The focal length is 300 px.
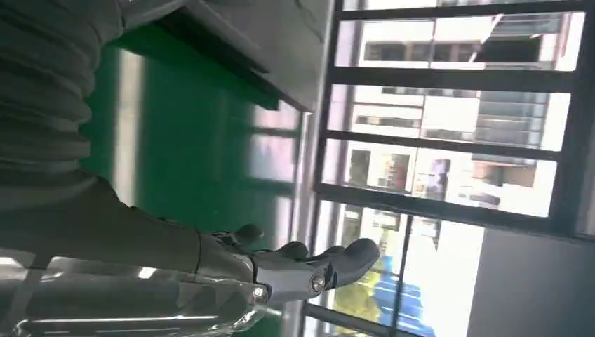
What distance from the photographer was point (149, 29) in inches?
13.96
